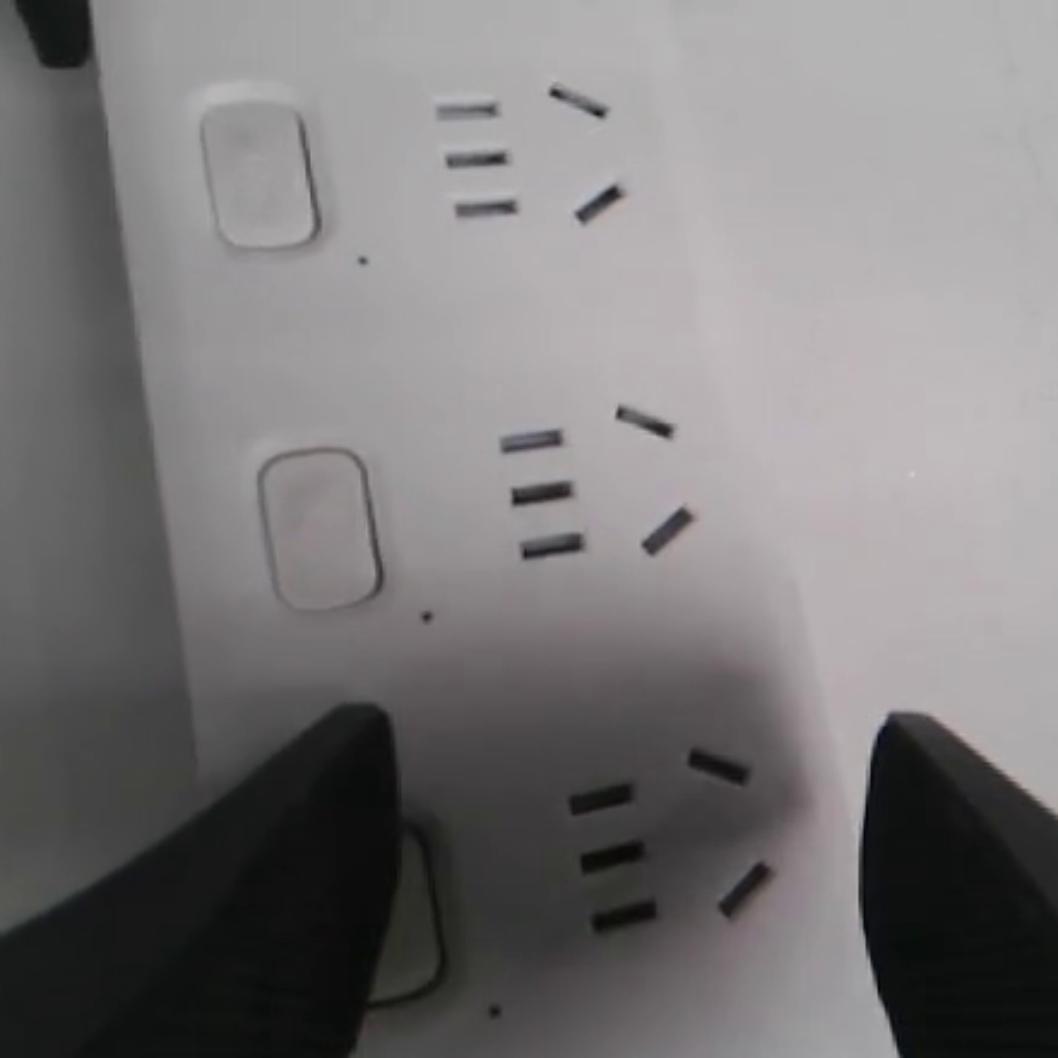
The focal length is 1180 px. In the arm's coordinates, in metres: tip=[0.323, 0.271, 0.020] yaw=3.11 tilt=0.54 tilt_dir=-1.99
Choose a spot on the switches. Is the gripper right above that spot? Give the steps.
Switches: pixel (318, 527)
Where the gripper would land: (611, 847)
Offset right in the image ≈ -0.032 m
Offset up in the image ≈ 0.033 m
Image right, in the arm's axes = (cos(yaw), sin(yaw)) = (cos(3.11), sin(3.11)) = (-1.000, 0.032)
Image up, in the arm's axes = (-sin(yaw), cos(yaw)) = (-0.032, -1.000)
Move = offset right * image right + offset up * image up = -0.032 * (-1.000, 0.032) + 0.033 * (-0.032, -1.000) = (0.031, -0.034) m
Target = tip + move = (0.323, 0.271) + (0.031, -0.034) = (0.354, 0.237) m
Distance to move = sqrt(0.031^2 + (-0.034)^2) = 0.046 m
Lined up (within 0.02 m)? 0.046 >= 0.02, so no
